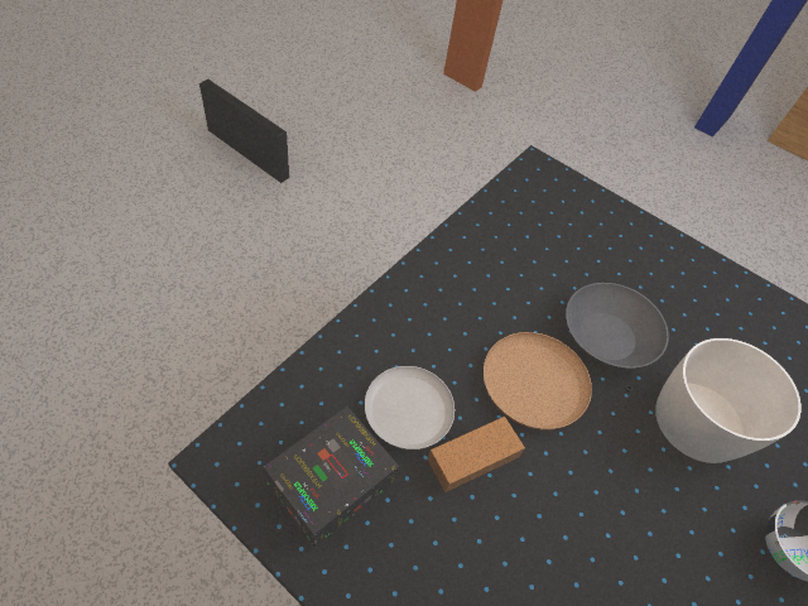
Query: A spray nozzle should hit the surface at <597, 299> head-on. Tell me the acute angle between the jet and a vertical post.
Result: approximately 46°
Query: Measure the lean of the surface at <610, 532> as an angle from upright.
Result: approximately 90°
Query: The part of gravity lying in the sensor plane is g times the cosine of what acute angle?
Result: approximately 55°
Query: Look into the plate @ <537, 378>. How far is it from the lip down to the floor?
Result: approximately 1.8 cm
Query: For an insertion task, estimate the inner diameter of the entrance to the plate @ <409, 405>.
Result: approximately 14.6 cm
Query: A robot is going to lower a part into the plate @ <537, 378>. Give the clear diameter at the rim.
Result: approximately 18.1 cm
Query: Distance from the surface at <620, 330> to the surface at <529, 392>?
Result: approximately 23.3 cm
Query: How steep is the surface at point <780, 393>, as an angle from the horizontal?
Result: approximately 88°
